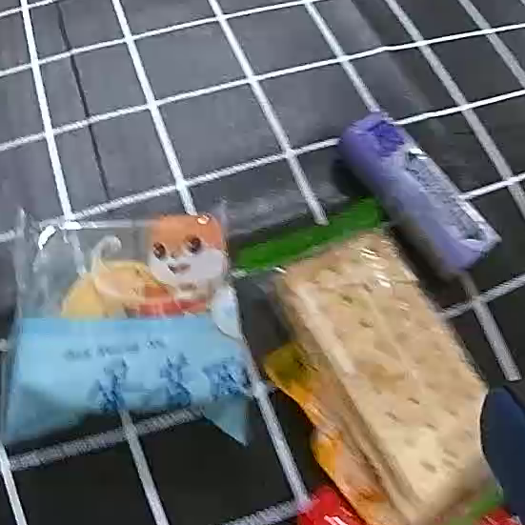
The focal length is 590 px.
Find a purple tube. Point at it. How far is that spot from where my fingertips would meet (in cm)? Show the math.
Where the fingertips would meet: at (229, 363), depth ≈ 13.1 cm
Purple tube: at (419, 196), depth ≈ 23.3 cm
Forward = object depth − fingertip depth = 23.3 − 13.1 = 10.2 cm
Right of the fingertips ≈ 7.8 cm
Down from the fingertips ≈ -4.1 cm
Total distance = √(forward² + right² + down²) = √(10.2² + 7.8² + (-4.1)²) = 13.5 cm
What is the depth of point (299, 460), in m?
0.201
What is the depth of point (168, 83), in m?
0.280
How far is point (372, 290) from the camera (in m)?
0.218
